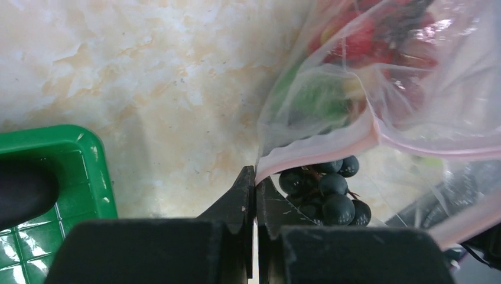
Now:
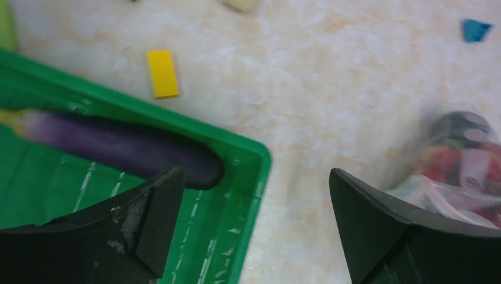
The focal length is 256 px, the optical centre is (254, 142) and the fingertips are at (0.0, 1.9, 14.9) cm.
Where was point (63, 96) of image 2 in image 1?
out of view
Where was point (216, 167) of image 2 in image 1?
[37, 183]
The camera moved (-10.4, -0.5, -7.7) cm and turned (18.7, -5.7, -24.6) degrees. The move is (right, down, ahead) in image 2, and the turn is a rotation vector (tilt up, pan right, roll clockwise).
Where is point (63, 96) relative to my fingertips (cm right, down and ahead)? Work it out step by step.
Same point in image 1: out of view, so can't triangulate
Depth by eye ≈ 23.5 cm
Right of the camera ≈ -17.8 cm
Down from the camera ≈ -4.2 cm
Offset = (right, down, depth) - fingertips = (-17.8, -4.2, 23.5) - (0.0, 1.9, 14.9) = (-17.8, -6.1, 8.6) cm
If I closed now, would that point be between the fingertips? no
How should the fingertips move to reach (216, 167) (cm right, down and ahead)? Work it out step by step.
Same point in image 1: (37, 183)
Lens distortion: small
With the camera's turn undone = (37, 183) rotated by (-18.7, 5.7, 24.6) degrees = (54, 176)
Disparity in x = 54 - 216 = -162 px
Pixels from centre = 54 - 254 = -200 px
Depth = (focal length × move right - pixels from centre × move ahead) / disparity = (256 × (-10.4) - (-200) × (-7.7)) / (-162) = (-2662.4 - 1540) / (-162) = -4202.4 / (-162) = 25.9 cm
Right of the camera = (x - centre x) × depth / focal length = (216 - 254) × 25.9 / 256 = -3.8 cm
Down from the camera = (y - centre y) × depth / focal length = (167 - 142) × 25.9 / 256 = 2.5 cm
Offset = (right, down, depth) - fingertips = (-3.8, 2.5, 25.9) - (0.0, 1.9, 14.9) = (-3.8, 0.6, 11.0) cm
If I closed now, would that point be between the fingertips? no
